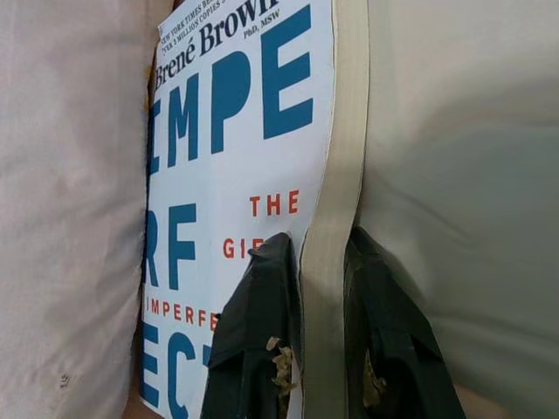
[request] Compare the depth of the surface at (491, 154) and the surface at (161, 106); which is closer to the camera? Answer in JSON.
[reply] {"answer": "surface at (491, 154)"}
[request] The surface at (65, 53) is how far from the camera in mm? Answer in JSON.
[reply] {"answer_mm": 184}
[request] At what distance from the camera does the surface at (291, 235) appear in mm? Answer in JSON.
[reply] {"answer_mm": 108}
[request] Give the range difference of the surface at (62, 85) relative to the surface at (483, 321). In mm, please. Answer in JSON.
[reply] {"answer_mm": 102}
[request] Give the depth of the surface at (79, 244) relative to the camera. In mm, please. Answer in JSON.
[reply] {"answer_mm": 185}
